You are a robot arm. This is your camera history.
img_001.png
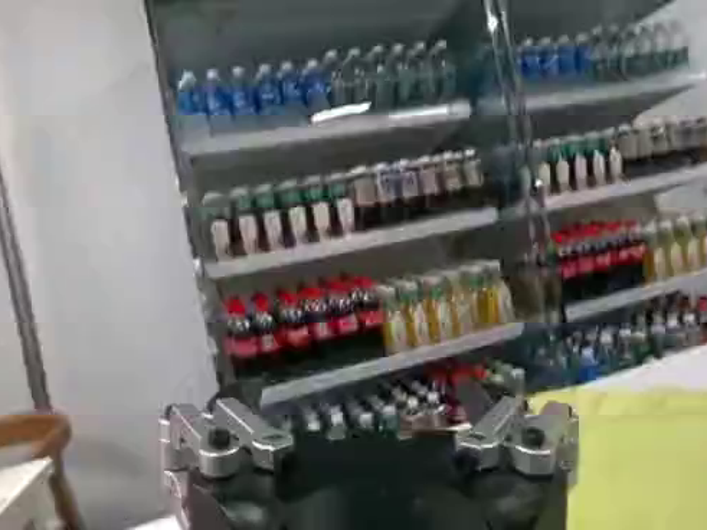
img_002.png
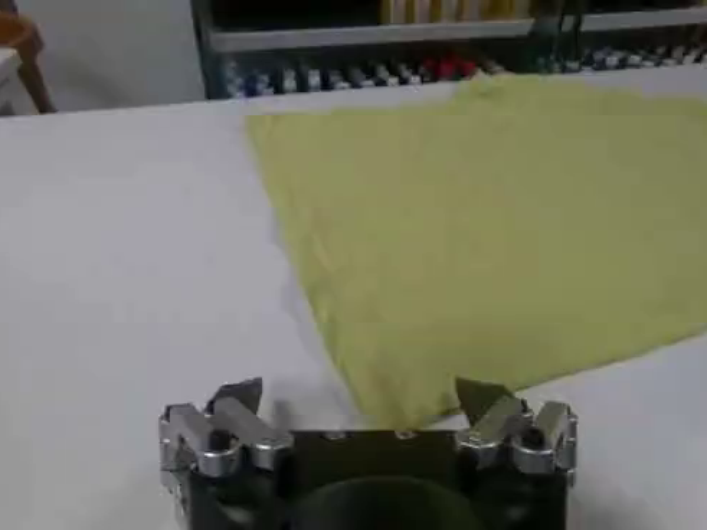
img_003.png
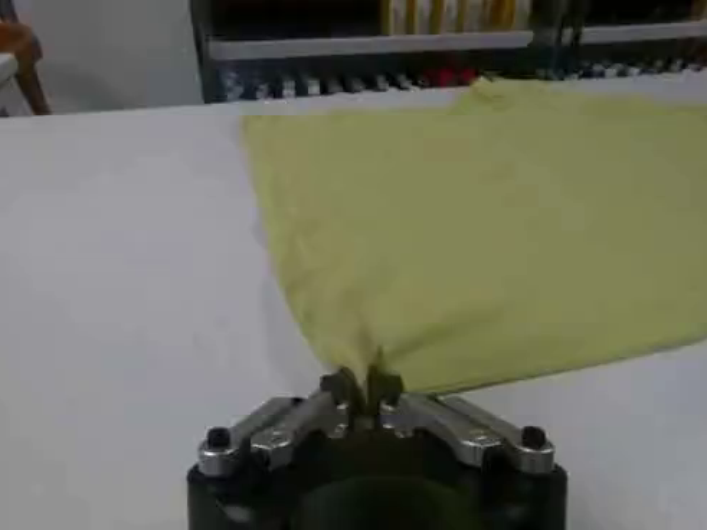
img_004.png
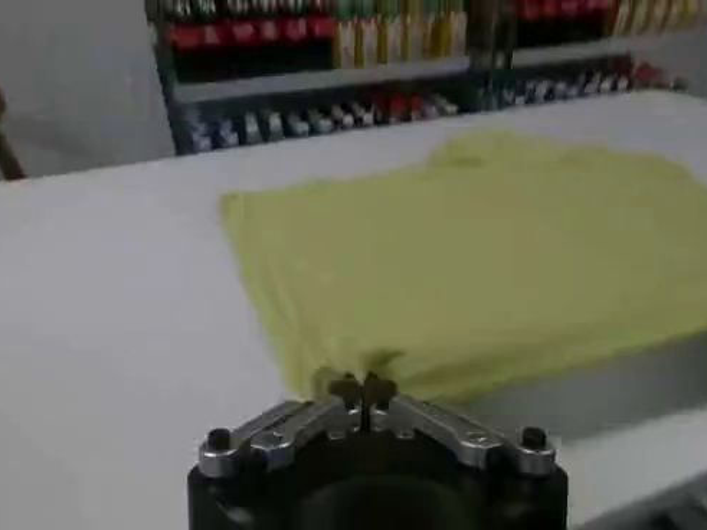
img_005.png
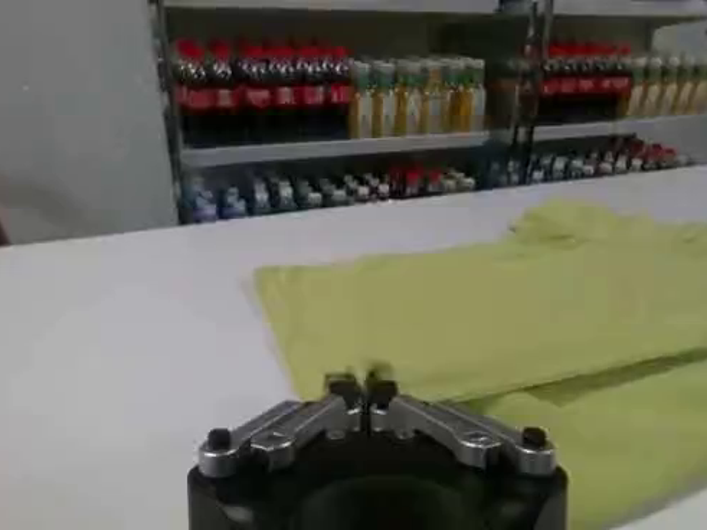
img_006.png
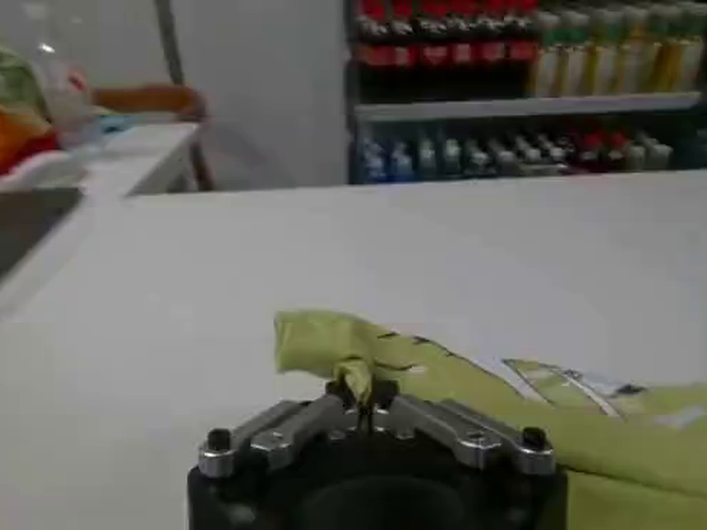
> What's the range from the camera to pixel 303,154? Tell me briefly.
Pixel 303,154 appears at a camera distance of 1.89 meters.
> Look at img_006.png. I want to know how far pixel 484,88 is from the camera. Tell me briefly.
The distance between the lens and pixel 484,88 is 1.27 meters.
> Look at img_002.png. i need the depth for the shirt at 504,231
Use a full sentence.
From the lens, the shirt at 504,231 is about 0.36 meters away.
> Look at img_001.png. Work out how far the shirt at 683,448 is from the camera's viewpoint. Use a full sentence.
Measured from the camera, the shirt at 683,448 is 0.45 meters away.
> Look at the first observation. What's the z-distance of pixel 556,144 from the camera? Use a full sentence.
The estimated depth of pixel 556,144 from the camera is 1.58 meters.
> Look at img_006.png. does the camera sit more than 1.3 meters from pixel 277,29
yes
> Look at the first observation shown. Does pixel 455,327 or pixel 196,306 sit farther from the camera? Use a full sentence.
Looking at pixel 455,327 and pixel 196,306, the one further back is pixel 196,306.
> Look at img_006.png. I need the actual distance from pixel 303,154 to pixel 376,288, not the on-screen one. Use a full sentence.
In the real scene, pixel 303,154 and pixel 376,288 are separated by 1.56 meters, point to point.
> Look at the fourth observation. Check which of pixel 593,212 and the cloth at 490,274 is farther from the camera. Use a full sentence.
Between pixel 593,212 and the cloth at 490,274, the more distant from the lens is pixel 593,212.
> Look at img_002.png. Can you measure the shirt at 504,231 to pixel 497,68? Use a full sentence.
The distance of the shirt at 504,231 from pixel 497,68 is about 1.30 meters.
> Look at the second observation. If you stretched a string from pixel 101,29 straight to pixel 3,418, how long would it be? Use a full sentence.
The segment joining pixel 101,29 and pixel 3,418 has a length of 1.77 meters.
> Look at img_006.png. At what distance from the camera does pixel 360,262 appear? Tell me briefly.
The scene depth at pixel 360,262 is 0.45 meters.
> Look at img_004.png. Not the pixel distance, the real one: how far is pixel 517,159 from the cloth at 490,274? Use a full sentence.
The 3D distance between pixel 517,159 and the cloth at 490,274 comes to 0.27 meters.
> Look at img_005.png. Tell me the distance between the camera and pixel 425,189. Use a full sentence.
From where the picture was taken, pixel 425,189 is about 1.44 meters away.
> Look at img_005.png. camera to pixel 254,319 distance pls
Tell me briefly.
The distance between the lens and pixel 254,319 is 0.35 meters.
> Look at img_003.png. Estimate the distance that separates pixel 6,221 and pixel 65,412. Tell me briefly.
The distance separating pixel 6,221 and pixel 65,412 is roughly 0.19 meters.
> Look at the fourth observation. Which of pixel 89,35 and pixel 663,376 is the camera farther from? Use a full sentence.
Of the pair pixel 89,35 and pixel 663,376, the one farther out is pixel 89,35.
